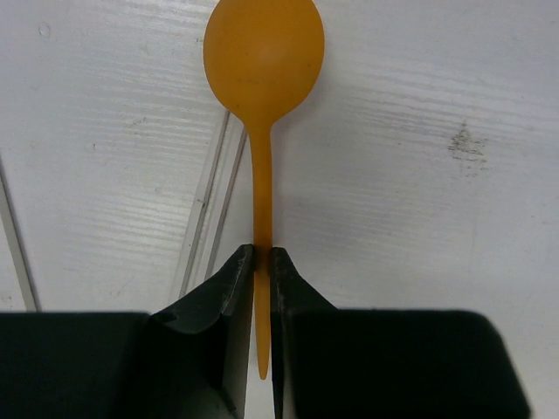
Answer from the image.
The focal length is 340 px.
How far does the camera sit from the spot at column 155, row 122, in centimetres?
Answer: approximately 13.4 centimetres
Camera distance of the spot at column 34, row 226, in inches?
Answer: approximately 5.9 inches
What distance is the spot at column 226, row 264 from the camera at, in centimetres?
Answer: approximately 11.8 centimetres
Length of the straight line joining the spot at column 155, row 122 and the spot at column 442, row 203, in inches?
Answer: approximately 5.0 inches
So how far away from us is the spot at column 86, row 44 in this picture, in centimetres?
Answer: approximately 12.3 centimetres
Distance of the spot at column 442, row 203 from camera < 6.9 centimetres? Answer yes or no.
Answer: no
